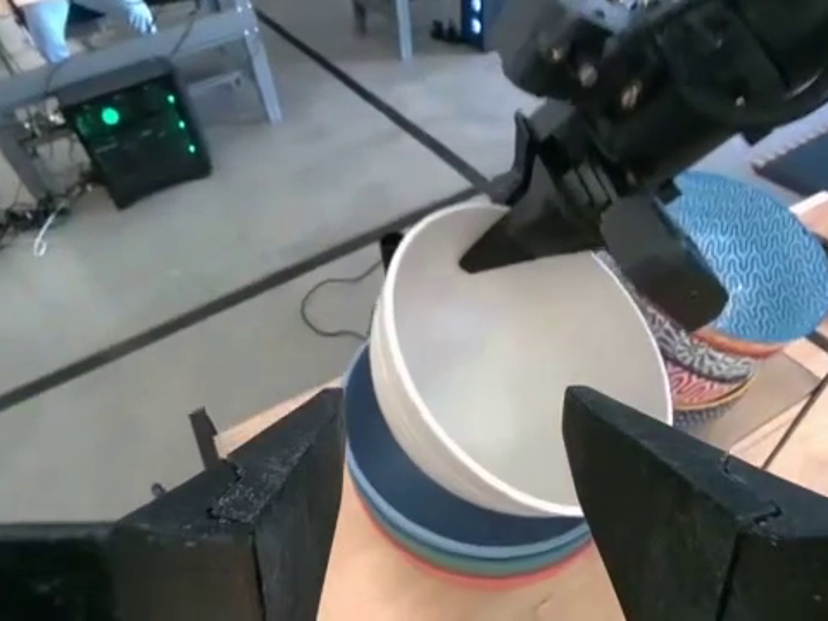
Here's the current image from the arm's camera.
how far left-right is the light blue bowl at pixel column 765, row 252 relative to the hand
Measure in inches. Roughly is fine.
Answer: Estimate: 7 in right.
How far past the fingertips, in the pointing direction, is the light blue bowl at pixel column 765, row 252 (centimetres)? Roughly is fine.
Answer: I'd say 19 cm.
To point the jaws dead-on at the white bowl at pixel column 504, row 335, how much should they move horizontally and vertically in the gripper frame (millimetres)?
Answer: Move the gripper 45 mm right and 60 mm down.
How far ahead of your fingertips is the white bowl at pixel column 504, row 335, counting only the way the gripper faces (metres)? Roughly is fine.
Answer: 0.19 m more.
